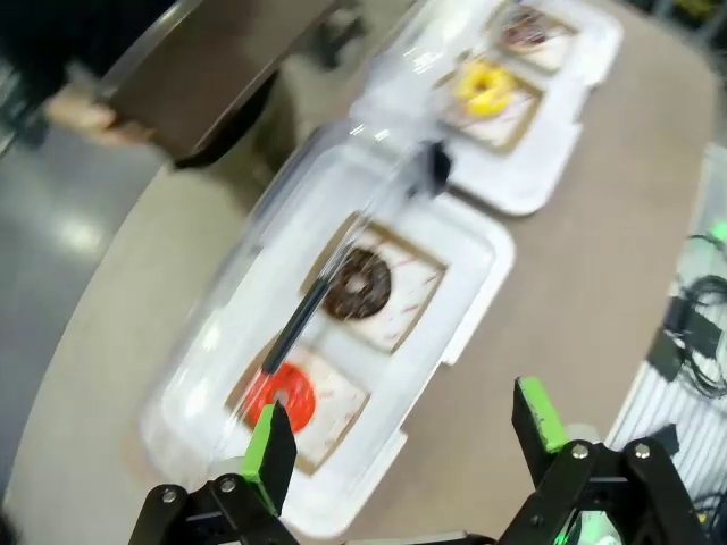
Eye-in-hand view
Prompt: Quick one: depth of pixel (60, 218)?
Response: 1.557 metres

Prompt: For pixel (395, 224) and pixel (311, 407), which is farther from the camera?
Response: Pixel (395, 224)

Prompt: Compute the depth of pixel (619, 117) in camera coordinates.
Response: 0.637 metres

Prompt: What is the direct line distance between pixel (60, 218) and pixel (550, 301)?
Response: 1.958 metres

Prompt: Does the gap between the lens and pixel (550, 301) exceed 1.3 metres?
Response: No

